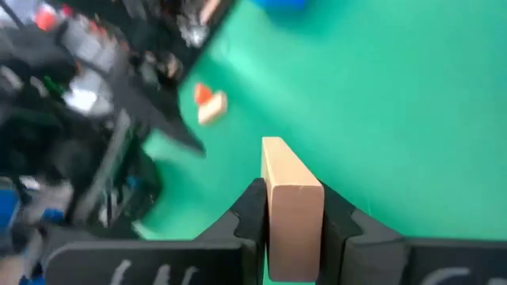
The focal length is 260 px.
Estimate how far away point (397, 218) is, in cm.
19.2
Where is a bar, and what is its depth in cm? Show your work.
Pixel: (290, 198)
Edge pixels: (268, 209), (323, 209)
Apparent size = 323 - 268 = 55 px
Physical size ≈ 1.6 cm
Depth = focal length * physical size / apparent size = 260 * 1.6 / 55 = 7.6 cm
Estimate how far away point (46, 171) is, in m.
0.185
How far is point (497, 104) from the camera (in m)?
0.178
